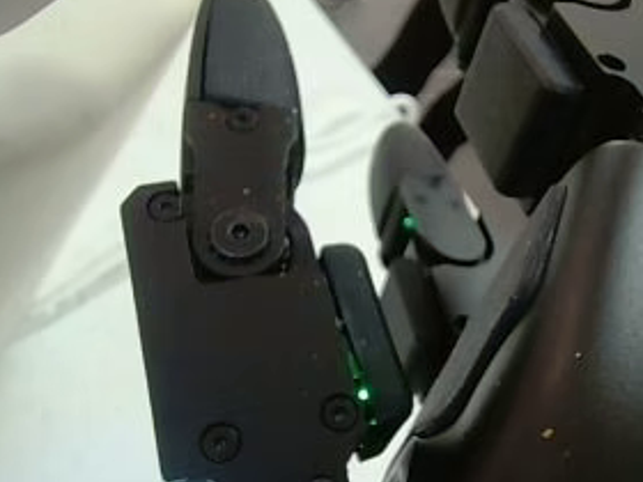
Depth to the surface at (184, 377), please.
roughly 7.4 centimeters
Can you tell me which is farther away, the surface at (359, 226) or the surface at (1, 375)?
the surface at (359, 226)
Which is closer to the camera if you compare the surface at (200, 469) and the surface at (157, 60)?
the surface at (200, 469)
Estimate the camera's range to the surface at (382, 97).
roughly 54.9 centimeters
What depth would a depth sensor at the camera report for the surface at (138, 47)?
roughly 14.0 centimeters
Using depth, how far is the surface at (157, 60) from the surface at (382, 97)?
roughly 41.7 centimeters
